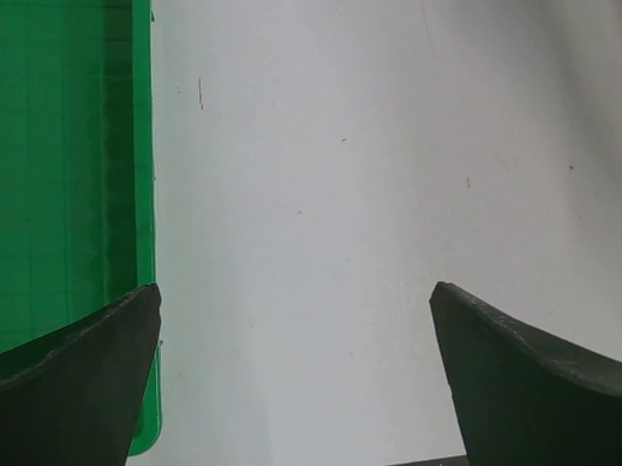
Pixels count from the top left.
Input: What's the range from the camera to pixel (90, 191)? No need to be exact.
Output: 359mm
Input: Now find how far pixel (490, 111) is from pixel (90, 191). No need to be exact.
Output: 351mm
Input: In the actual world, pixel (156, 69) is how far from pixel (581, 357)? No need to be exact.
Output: 372mm
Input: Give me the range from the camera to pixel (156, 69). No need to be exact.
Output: 376mm
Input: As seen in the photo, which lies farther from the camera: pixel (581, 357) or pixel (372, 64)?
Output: pixel (372, 64)
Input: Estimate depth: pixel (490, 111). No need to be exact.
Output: 426mm
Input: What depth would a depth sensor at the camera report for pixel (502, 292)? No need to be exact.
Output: 423mm
